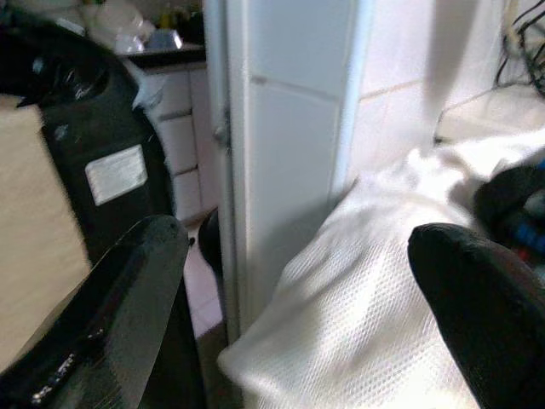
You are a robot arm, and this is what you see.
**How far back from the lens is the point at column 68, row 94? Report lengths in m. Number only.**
0.307

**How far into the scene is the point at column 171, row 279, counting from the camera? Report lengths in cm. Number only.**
9.0

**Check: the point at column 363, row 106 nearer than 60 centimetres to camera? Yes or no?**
Yes.

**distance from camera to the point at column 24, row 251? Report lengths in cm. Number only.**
29.9

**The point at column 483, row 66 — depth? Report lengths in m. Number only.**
0.438

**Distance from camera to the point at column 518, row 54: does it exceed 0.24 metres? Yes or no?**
Yes.

